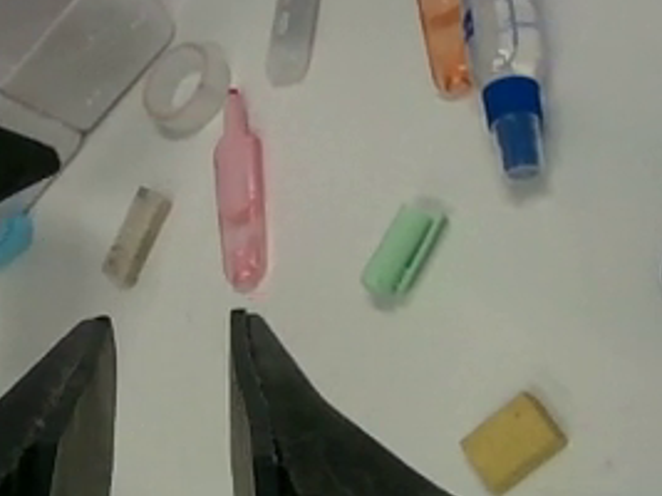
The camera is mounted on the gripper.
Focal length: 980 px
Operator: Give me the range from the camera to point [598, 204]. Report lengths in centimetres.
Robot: Approximately 38.9 cm
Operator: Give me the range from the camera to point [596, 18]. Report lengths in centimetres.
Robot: Approximately 41.3 cm
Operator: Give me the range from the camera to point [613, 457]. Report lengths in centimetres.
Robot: Approximately 35.7 cm
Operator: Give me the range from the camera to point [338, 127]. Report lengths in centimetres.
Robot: Approximately 48.1 cm
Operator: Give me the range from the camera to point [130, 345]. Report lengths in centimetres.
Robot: Approximately 52.7 cm
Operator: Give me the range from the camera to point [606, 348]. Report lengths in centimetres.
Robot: Approximately 37.0 cm
